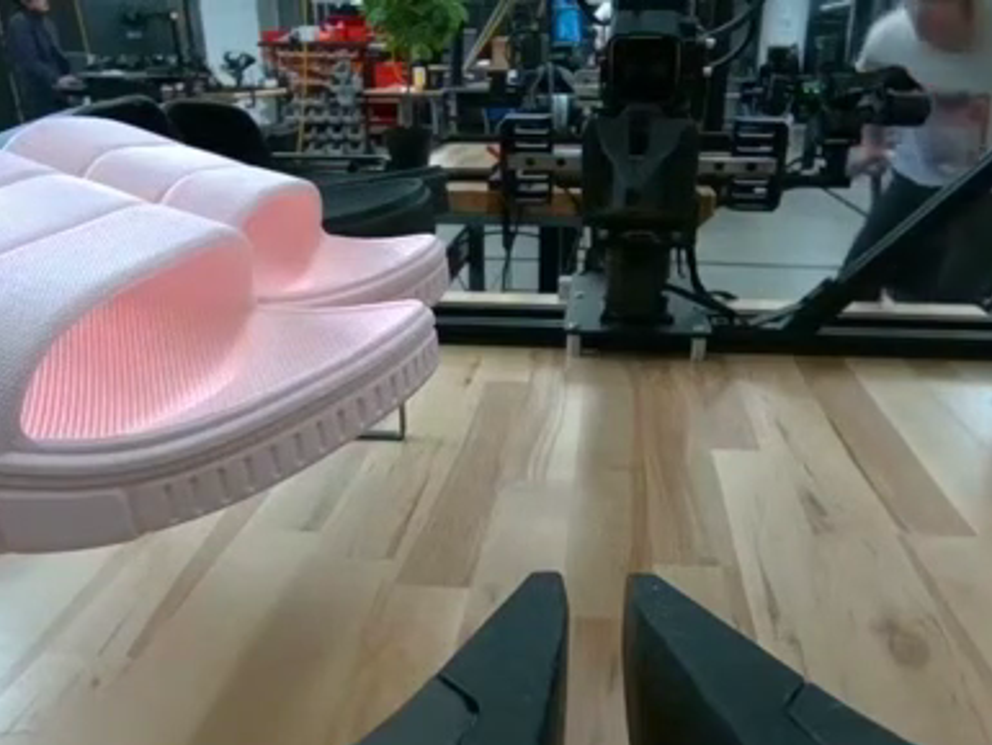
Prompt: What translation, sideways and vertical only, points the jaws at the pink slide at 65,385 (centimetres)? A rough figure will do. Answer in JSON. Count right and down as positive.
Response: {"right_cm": -10, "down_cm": -2}

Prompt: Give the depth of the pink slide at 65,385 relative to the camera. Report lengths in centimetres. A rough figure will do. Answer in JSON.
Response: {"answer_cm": 16}

